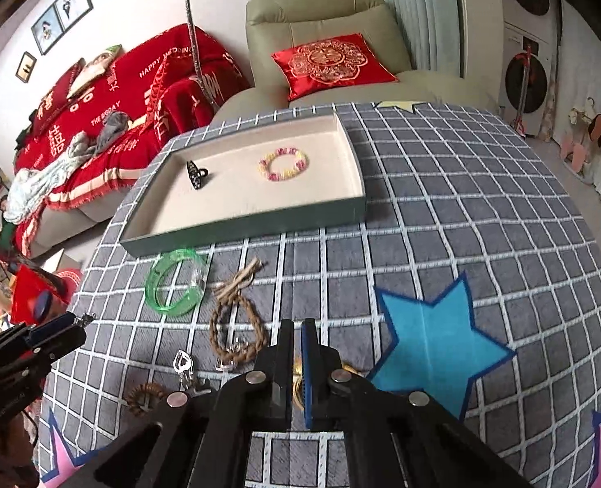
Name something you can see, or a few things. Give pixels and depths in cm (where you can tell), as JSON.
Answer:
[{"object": "checked counter", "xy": [445, 214], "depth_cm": 23.5}, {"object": "yellow flower hair tie", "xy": [298, 384]}]

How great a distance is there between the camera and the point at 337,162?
31.6 centimetres

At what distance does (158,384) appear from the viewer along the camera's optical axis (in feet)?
0.566

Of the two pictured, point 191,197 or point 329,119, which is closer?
point 191,197

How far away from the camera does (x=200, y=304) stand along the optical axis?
0.221 m

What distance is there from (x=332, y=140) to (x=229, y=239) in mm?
216

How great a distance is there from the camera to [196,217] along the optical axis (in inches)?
11.81

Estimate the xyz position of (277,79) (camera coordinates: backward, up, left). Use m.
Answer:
(-0.999, 0.772, 0.101)

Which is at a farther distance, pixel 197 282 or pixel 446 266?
pixel 197 282

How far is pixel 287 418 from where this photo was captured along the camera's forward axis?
0.062m

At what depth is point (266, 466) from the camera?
0.408 feet

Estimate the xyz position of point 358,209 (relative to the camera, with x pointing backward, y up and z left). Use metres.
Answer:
(-0.229, 0.033, -0.053)

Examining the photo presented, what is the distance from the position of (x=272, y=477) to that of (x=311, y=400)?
12.6 centimetres

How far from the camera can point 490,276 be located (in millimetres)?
182

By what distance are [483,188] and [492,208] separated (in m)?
0.036

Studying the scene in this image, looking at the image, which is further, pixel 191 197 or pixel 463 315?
pixel 191 197

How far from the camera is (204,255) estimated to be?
0.259 metres

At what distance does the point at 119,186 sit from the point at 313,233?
3.880ft
